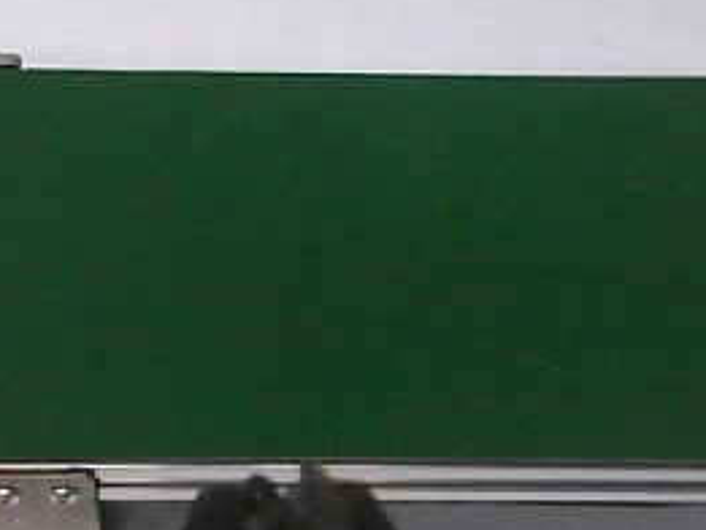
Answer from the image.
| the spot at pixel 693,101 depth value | 456 millimeters |
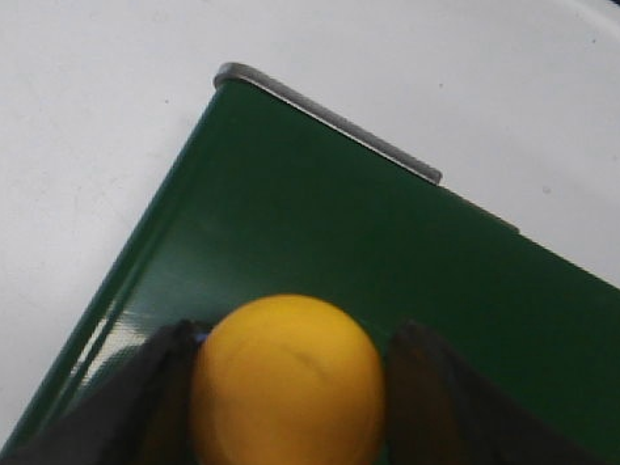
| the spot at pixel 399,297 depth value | 202 millimeters |
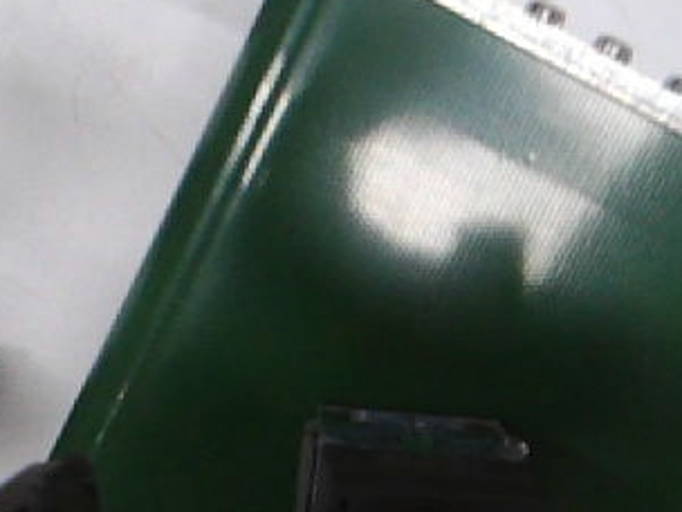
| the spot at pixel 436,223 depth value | 188 millimeters |
